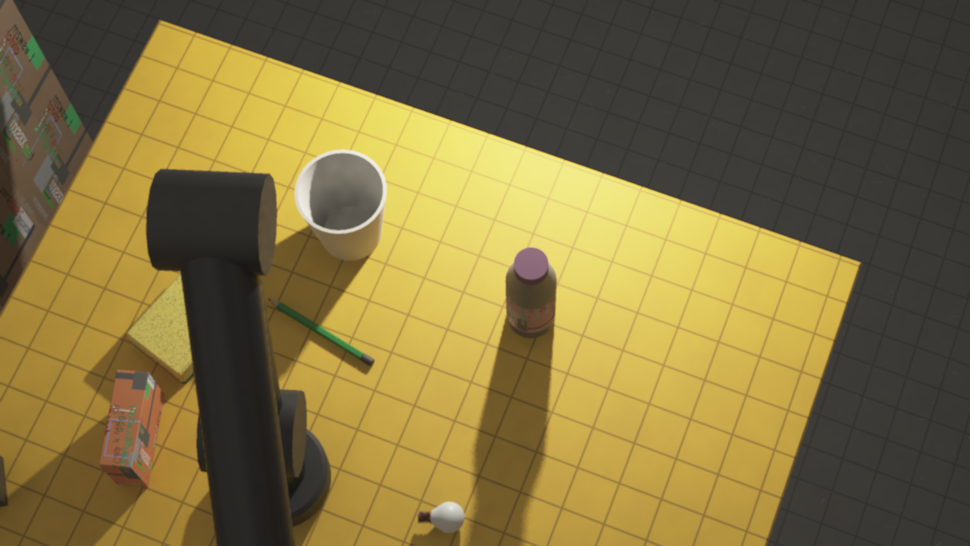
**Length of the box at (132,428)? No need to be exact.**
approximately 0.1 meters

